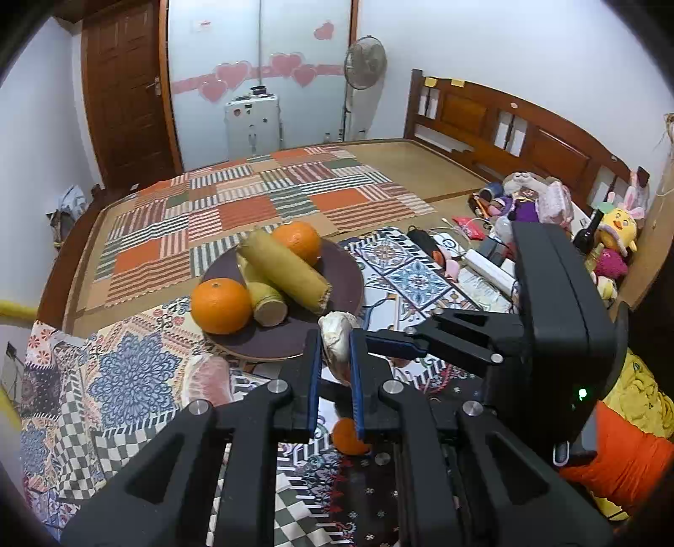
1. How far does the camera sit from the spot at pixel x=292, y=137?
The distance from the camera to the spot at pixel x=292, y=137 is 77.5 in.
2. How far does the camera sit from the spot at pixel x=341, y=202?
The distance from the camera to the spot at pixel x=341, y=202 is 33.5 in.
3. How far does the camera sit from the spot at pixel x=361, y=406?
The distance from the camera to the spot at pixel x=361, y=406 is 2.9 in.
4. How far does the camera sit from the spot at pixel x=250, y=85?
The distance from the camera to the spot at pixel x=250, y=85 is 59.7 in.
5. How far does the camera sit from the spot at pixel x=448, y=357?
The distance from the camera to the spot at pixel x=448, y=357 is 5.9 in.
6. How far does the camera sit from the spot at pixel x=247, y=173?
The distance from the camera to the spot at pixel x=247, y=173 is 40.3 in.
